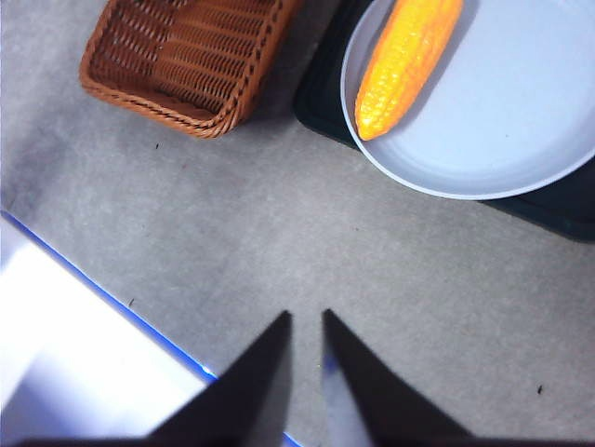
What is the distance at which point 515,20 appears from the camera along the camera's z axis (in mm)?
314

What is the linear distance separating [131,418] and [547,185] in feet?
1.269

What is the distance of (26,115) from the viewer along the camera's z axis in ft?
1.681

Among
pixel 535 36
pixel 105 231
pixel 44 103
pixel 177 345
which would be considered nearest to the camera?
pixel 535 36

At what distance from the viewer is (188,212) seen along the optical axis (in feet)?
1.306

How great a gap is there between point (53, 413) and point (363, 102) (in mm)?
409

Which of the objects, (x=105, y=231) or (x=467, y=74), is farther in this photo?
(x=105, y=231)

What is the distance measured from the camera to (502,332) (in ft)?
0.932

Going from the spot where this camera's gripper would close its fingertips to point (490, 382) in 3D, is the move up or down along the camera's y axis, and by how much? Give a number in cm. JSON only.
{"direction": "down", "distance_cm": 7.7}

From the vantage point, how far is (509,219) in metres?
0.297

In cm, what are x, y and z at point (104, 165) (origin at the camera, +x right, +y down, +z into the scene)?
(-21.4, -6.1, 44.9)

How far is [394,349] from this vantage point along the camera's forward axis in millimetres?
307

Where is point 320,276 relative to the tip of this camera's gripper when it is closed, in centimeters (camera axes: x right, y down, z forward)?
(1.1, 1.4, 21.5)

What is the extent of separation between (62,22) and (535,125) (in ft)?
1.792

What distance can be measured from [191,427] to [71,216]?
0.452 m

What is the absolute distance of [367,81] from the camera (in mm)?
310

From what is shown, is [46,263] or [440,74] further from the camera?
[46,263]

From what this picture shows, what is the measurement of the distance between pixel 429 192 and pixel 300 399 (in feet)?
0.608

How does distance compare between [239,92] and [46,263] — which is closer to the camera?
[239,92]

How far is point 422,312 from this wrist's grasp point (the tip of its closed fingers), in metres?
0.204

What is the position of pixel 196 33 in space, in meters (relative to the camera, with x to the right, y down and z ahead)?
(-0.108, -0.189, 0.422)

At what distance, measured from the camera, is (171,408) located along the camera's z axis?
36.3 cm

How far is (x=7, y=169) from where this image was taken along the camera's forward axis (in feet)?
1.660

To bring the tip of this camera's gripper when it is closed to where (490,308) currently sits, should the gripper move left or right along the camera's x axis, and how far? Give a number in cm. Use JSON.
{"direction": "right", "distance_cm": 12.7}

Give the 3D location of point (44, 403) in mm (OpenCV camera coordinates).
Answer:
(-258, 179, 414)

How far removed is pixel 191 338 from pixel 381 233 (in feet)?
0.622

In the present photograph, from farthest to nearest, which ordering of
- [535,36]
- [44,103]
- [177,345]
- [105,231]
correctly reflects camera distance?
[44,103]
[105,231]
[177,345]
[535,36]
